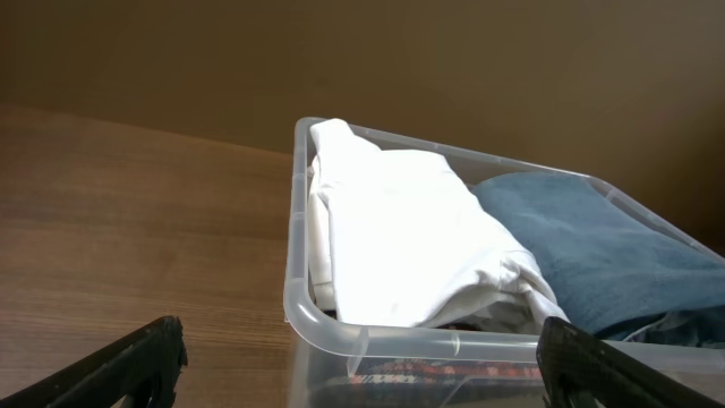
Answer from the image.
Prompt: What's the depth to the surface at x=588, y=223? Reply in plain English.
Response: From the viewpoint of this photo, the surface at x=588, y=223 is 35.3 centimeters away.

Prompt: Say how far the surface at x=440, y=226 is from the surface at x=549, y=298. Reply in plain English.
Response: Straight-line distance, the surface at x=440, y=226 to the surface at x=549, y=298: 8.4 centimeters.

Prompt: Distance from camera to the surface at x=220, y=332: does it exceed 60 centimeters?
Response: no

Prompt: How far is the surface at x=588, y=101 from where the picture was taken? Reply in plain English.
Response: The distance between the lens and the surface at x=588, y=101 is 62.4 centimeters.

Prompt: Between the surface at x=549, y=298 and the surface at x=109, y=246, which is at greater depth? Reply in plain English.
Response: Of the surface at x=549, y=298 and the surface at x=109, y=246, the camera is farther from the surface at x=109, y=246.

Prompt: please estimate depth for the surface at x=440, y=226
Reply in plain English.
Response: From where the picture was taken, the surface at x=440, y=226 is about 26.3 centimeters away.

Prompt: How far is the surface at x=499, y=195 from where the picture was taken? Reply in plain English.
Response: From the viewpoint of this photo, the surface at x=499, y=195 is 38.1 centimeters away.

